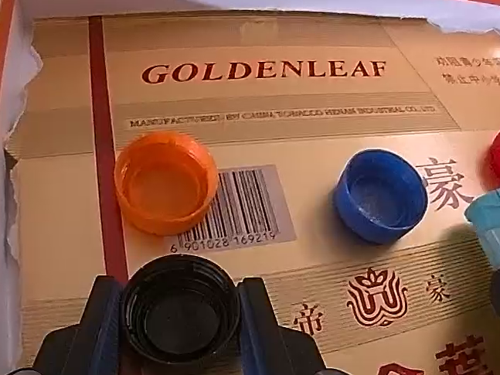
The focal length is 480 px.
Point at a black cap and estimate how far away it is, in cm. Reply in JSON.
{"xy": [181, 318], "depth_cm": 12.4}
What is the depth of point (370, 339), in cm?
12.8
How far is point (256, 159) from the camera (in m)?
0.163
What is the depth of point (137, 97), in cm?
18.0
